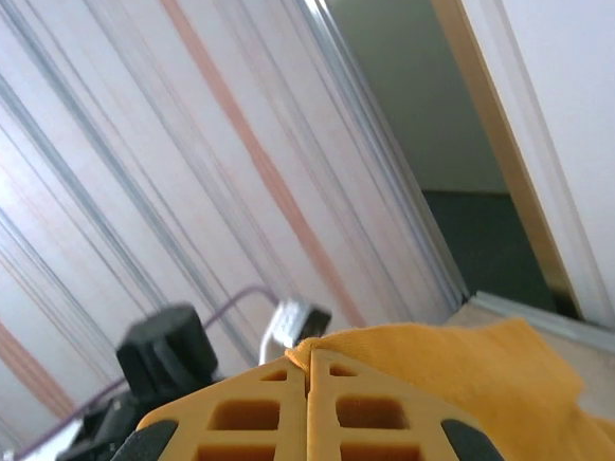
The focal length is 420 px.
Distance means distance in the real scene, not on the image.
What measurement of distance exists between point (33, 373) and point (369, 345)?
78.0cm

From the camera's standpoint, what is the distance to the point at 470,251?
2.542m

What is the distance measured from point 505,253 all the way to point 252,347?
6.398 feet

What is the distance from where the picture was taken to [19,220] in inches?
25.68

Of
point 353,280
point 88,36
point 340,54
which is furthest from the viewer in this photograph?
point 353,280

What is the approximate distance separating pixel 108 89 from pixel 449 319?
813 millimetres

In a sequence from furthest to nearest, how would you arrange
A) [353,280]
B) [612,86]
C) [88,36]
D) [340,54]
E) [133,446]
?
[353,280] → [340,54] → [88,36] → [612,86] → [133,446]

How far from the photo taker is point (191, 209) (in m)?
0.754

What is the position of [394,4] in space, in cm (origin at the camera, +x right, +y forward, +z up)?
(57.5, 271.7, 149.9)

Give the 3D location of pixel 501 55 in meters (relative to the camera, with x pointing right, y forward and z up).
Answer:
(0.296, 0.628, 0.268)

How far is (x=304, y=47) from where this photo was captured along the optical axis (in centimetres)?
80.0

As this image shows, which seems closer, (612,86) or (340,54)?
(612,86)

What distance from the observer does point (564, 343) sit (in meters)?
0.726

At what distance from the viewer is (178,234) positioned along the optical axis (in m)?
0.750

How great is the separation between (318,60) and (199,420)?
837 millimetres

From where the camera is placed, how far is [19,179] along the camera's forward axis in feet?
2.118

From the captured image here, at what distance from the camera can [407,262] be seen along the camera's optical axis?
0.948m

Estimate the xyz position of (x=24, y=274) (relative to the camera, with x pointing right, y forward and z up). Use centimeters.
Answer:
(-45.4, 66.4, -7.0)

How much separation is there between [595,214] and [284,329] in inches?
23.03

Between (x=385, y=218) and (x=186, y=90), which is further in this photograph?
(x=385, y=218)

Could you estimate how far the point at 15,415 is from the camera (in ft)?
2.241

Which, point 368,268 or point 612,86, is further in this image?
point 368,268

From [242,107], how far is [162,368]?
21.71 inches
